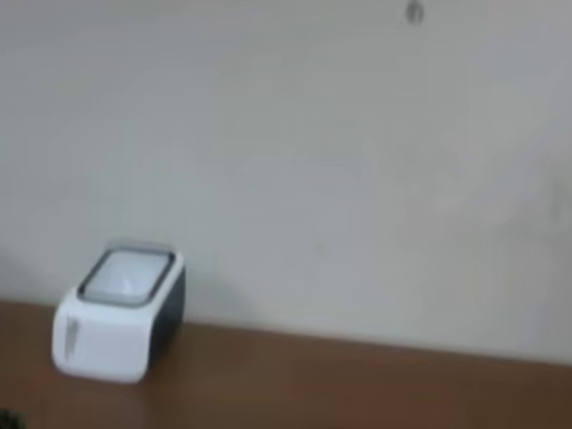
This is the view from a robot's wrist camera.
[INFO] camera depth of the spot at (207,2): 61 cm
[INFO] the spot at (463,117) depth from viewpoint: 58 cm
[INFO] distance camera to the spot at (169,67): 63 cm
